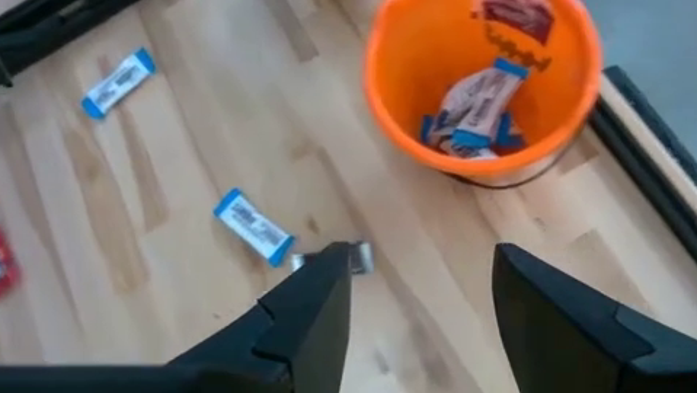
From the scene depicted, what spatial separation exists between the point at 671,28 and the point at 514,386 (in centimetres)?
133.3

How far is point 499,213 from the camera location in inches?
17.11

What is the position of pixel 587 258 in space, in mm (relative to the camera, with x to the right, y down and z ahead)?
(213, 55, 406)

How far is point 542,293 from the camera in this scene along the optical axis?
7.7 cm

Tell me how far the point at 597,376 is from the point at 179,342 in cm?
47.8

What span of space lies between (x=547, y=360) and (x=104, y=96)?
600mm

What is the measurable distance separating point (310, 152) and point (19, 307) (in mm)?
354

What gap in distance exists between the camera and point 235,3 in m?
0.571

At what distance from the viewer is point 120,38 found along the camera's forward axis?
1.964 ft

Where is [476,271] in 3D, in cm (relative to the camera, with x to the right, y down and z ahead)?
(11.7, 6.8, 42.7)

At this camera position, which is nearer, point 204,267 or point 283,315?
point 283,315

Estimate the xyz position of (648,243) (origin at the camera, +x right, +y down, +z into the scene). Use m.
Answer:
(0.264, 0.042, 0.396)

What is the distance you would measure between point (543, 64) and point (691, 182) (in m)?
0.171

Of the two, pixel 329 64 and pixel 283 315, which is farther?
pixel 329 64

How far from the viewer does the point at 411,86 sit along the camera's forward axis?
1.387ft

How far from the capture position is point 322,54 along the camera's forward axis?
52.4 cm

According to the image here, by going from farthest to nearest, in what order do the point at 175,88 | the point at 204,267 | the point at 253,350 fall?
the point at 175,88
the point at 204,267
the point at 253,350

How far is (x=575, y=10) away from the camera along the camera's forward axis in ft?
1.069

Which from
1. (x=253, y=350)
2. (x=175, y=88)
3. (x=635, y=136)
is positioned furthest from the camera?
(x=175, y=88)

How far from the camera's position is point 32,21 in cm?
62.6

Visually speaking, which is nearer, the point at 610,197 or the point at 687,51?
the point at 610,197

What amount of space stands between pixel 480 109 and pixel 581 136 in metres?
0.109

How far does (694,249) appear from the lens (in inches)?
14.79
